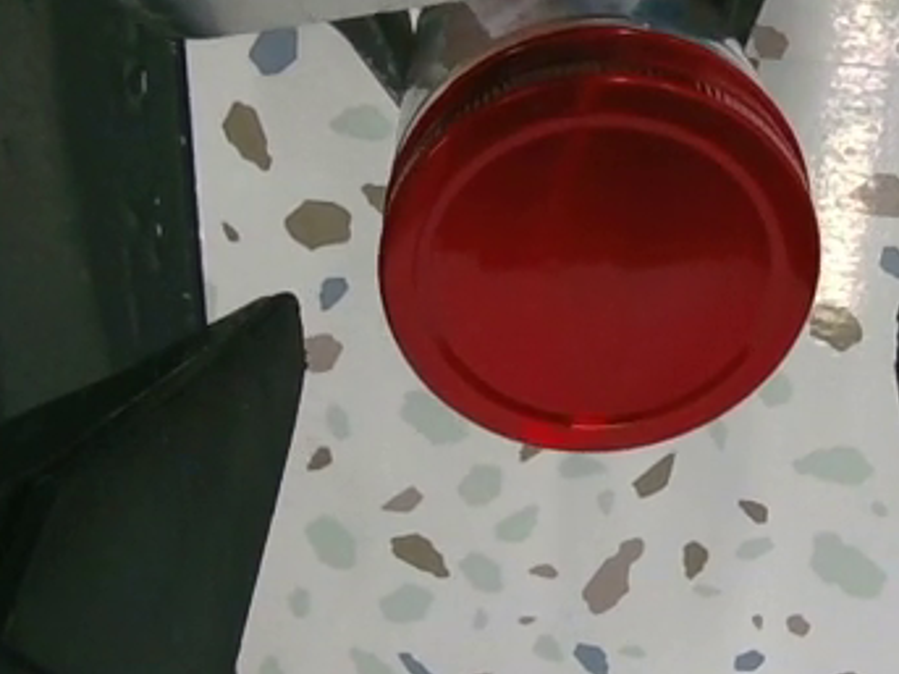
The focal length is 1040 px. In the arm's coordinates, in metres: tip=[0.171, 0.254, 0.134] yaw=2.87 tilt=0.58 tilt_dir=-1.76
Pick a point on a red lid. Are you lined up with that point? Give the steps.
Red lid: pixel (598, 245)
Spot straight below the gripper: (595, 321)
Gap right in the picture ≈ 0.001 m
Gap up in the picture ≈ 0.013 m
Picture right, in the arm's axes = (cos(yaw), sin(yaw)) = (cos(2.87), sin(2.87)) = (-0.963, 0.268)
Picture up, in the arm's axes = (-sin(yaw), cos(yaw)) = (-0.268, -0.963)
Move = gap right × picture right + gap up × picture up = 0.001 × (-0.963, 0.268) + 0.013 × (-0.268, -0.963) = (-0.004, -0.012) m
Target = tip + move = (0.171, 0.254) + (-0.004, -0.012) = (0.167, 0.242) m
Length of the move = √((-0.004)² + (-0.012)²) = 0.013 m
Lined up (within 0.02 m)? 0.013 < 0.02, so yes
